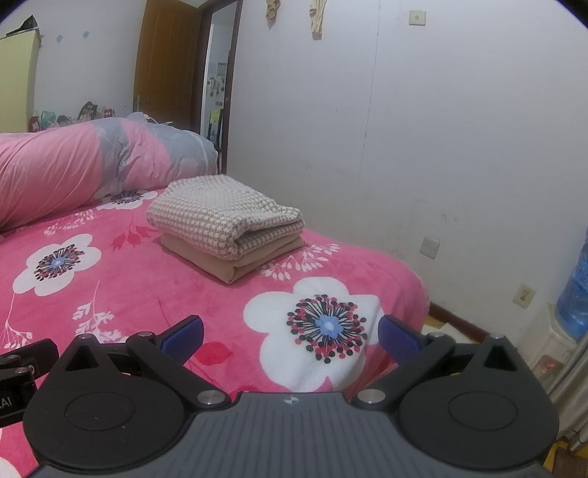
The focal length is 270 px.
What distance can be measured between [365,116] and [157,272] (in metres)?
1.162

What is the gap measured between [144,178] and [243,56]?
138.0 centimetres

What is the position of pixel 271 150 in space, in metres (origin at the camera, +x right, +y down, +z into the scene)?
(-0.160, -0.679, 1.697)

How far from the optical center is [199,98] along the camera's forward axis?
2.217m

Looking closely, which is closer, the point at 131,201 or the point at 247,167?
the point at 131,201

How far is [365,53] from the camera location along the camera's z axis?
3.447 ft

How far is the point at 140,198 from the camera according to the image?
85.0cm

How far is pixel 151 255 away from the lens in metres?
0.552

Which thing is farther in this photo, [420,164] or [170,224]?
[420,164]

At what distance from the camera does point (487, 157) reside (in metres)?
0.867

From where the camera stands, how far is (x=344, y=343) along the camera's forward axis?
398 mm

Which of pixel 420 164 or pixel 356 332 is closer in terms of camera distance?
pixel 356 332

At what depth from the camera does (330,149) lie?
139.3 centimetres

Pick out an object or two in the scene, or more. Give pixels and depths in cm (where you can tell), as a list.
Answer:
- white wall (422,147): 105.5 cm
- water dispenser bottle (576,298)
- folded tan garment (235,265): 47.9 cm
- folded checked garment (220,213): 46.9 cm

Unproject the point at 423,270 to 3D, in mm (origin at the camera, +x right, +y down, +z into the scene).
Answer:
(612, 74, 1227)

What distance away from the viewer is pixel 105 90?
1.561 meters

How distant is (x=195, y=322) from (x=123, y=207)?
84.6 centimetres

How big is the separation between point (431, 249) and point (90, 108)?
8.538 ft
